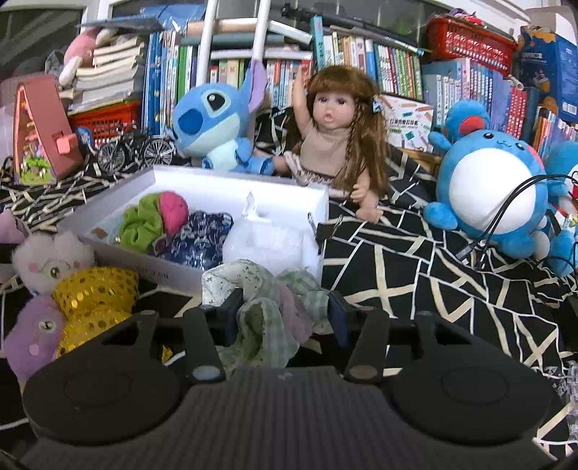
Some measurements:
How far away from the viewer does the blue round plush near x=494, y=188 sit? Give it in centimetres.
29.3 centimetres from the camera.
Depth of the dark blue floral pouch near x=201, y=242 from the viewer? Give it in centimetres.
The depth is 24.0 centimetres.
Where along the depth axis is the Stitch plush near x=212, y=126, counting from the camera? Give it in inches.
Approximately 15.2 inches.
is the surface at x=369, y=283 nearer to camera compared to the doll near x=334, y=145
yep
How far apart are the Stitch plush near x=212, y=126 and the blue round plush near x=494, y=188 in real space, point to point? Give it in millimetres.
Approximately 430 millimetres.
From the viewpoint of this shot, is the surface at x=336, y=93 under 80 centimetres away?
yep
